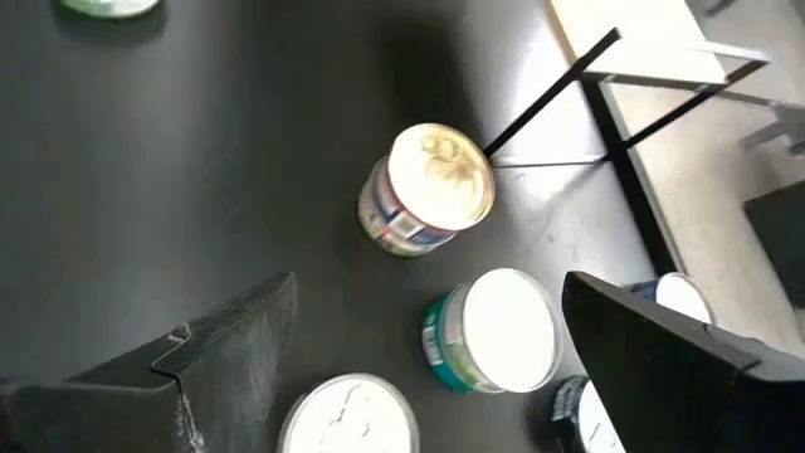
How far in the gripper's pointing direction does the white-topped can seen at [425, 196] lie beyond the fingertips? The white-topped can seen at [425, 196]: 0.184 metres.
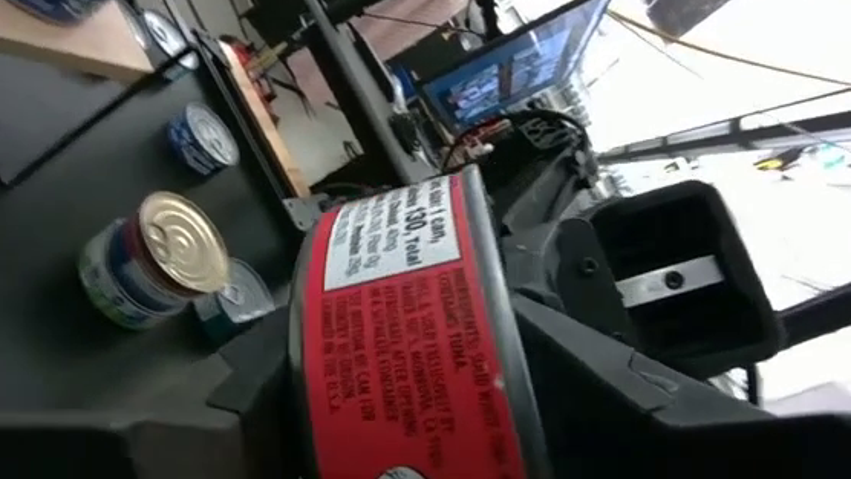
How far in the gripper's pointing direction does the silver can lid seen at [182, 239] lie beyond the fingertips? The silver can lid seen at [182, 239]: 0.256 metres.
